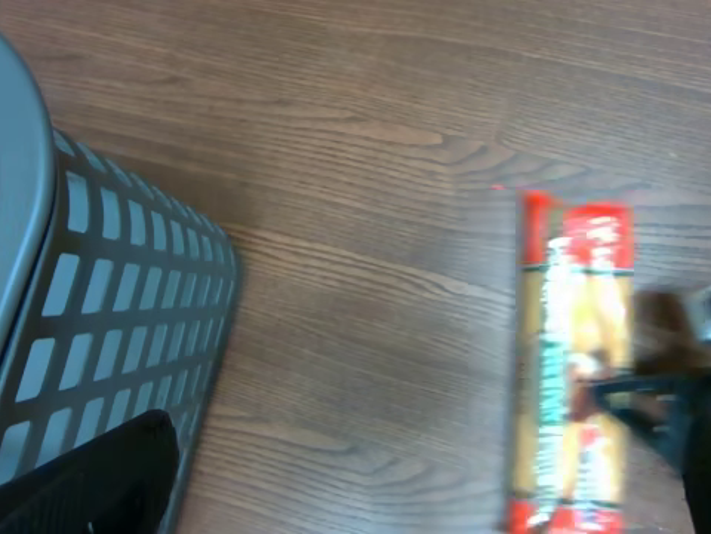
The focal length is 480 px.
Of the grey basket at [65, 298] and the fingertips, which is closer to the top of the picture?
The grey basket at [65, 298].
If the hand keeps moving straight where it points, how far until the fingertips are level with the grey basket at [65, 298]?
4.2 inches.
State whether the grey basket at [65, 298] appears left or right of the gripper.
Left.
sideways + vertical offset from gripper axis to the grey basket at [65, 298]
Left: 6.0 inches, down: 1.2 inches.
